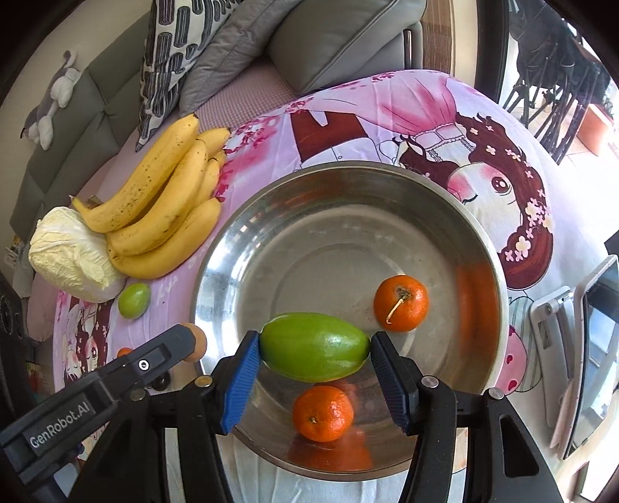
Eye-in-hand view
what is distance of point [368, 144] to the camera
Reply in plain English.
22.2 cm or so.
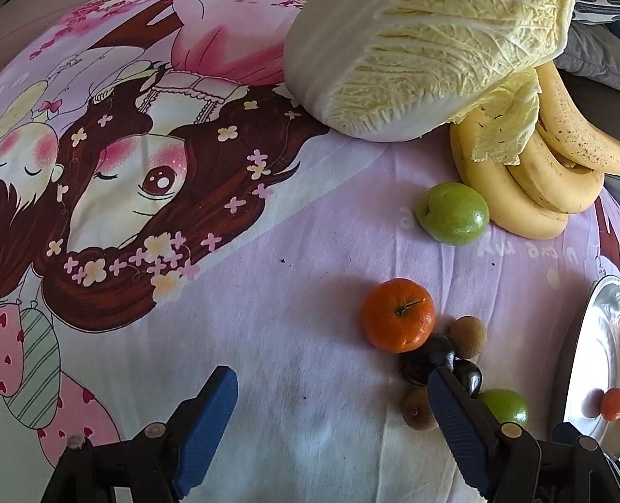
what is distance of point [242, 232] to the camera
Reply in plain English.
15.4 cm or so.
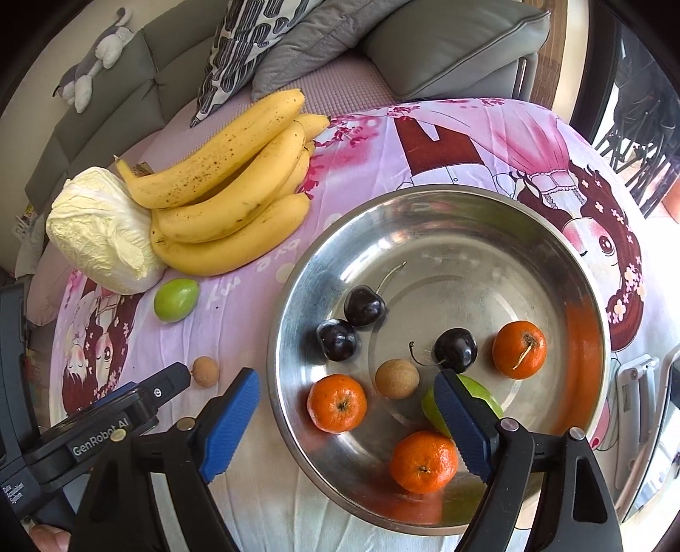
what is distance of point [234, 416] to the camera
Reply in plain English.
8.5 cm or so.
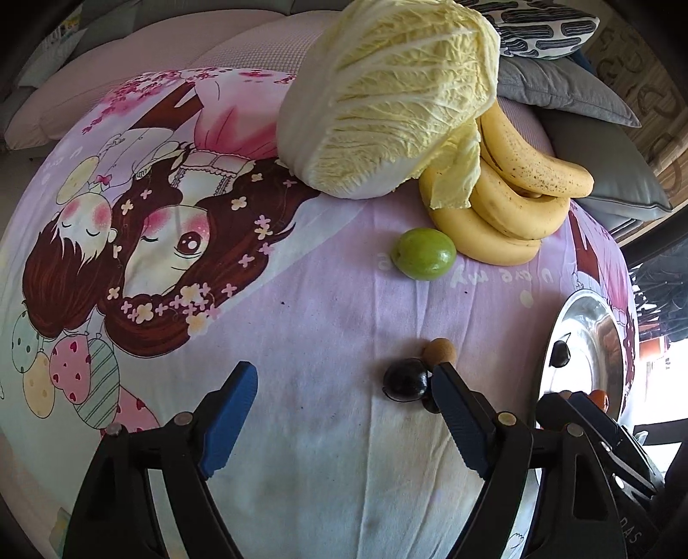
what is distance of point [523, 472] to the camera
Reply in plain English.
4.4 cm or so.
